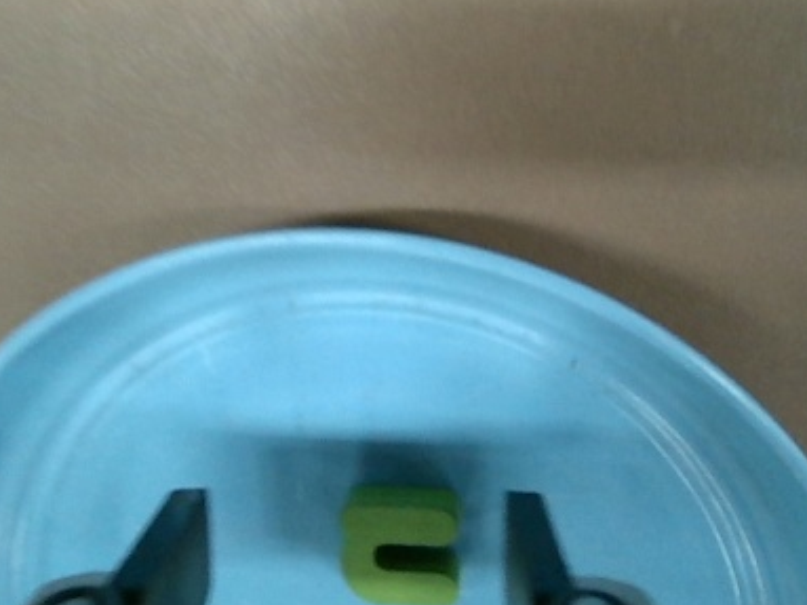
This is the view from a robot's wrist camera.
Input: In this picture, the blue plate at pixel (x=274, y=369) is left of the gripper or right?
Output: left
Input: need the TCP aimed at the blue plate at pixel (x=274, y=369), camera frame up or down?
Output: up
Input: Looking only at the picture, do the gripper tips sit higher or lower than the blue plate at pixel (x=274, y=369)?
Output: lower
